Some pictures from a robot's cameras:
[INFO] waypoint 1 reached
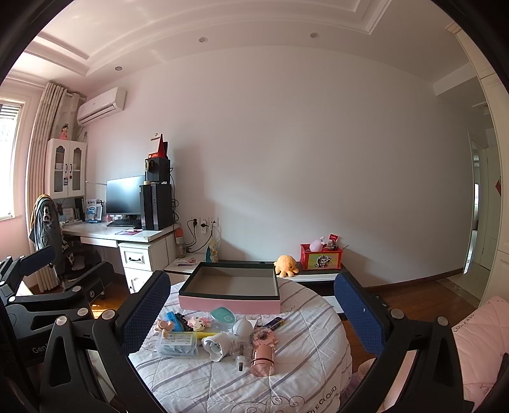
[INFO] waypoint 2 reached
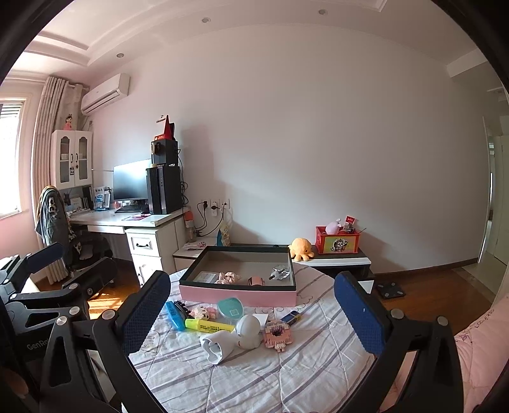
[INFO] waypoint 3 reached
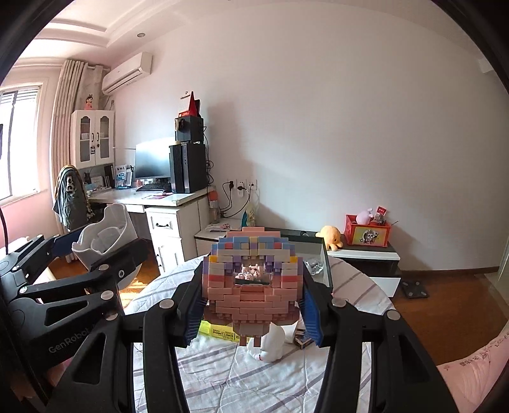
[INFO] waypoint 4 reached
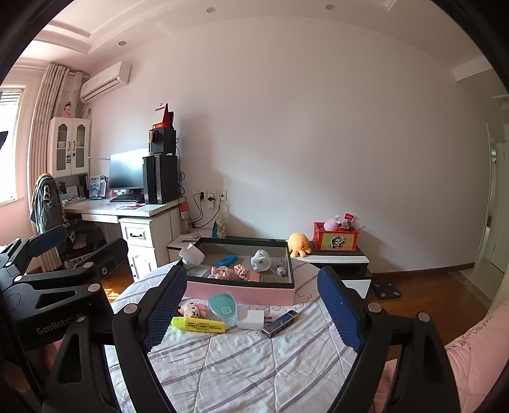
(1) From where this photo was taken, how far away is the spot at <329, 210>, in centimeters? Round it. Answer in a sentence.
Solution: The distance between the lens and the spot at <329, 210> is 147 cm.
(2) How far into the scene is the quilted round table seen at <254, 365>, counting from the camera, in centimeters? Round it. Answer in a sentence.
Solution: The distance between the camera and the quilted round table seen at <254, 365> comes out to 23 cm.
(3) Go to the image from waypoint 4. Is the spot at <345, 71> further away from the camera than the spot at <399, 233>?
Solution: no
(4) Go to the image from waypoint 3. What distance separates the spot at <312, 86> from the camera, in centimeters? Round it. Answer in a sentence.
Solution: Relative to the camera, the spot at <312, 86> sits at a depth of 118 cm.
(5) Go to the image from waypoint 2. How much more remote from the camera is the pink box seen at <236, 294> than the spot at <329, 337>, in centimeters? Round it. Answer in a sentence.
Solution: The depth of the pink box seen at <236, 294> exceeds that of the spot at <329, 337> by 12 cm.
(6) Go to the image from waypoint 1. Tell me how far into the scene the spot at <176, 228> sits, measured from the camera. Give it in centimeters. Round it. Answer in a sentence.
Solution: By my estimate, the spot at <176, 228> is 163 cm from the camera.
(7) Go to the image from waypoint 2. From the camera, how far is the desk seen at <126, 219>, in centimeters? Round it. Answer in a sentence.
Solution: From the lens, the desk seen at <126, 219> is about 125 cm away.
